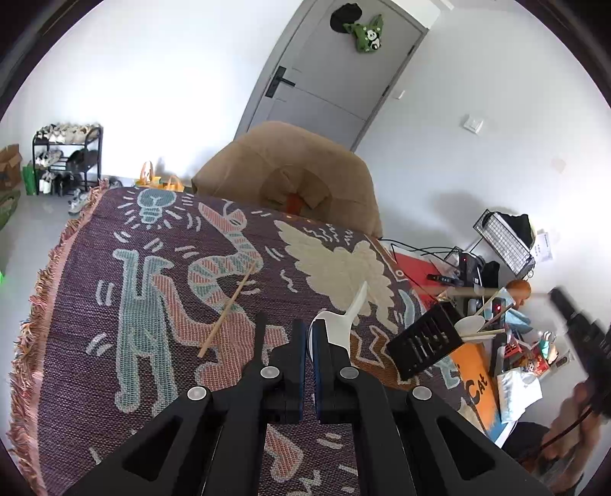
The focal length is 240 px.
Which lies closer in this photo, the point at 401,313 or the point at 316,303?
the point at 316,303

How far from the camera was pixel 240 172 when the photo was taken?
0.569 m

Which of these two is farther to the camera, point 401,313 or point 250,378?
point 401,313

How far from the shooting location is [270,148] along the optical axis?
586 mm

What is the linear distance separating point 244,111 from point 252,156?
1.008 metres

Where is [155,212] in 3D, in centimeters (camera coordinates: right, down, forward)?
(-26.2, -9.1, 33.8)

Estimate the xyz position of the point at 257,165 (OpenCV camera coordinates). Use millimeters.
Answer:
(-136, -270, 585)

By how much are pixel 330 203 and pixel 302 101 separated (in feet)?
3.589

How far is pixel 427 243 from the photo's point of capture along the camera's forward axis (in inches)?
40.55

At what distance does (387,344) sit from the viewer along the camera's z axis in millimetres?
362

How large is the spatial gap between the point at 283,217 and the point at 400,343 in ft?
1.148

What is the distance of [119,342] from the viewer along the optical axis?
183 mm

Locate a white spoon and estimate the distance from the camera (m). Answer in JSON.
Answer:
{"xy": [346, 321], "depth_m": 0.154}

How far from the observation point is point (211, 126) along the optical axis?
1256 mm

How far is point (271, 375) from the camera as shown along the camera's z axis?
0.077 metres

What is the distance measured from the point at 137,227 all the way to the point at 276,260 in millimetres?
243

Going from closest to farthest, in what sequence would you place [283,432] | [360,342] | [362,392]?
[362,392], [283,432], [360,342]

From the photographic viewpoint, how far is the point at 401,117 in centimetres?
121.1
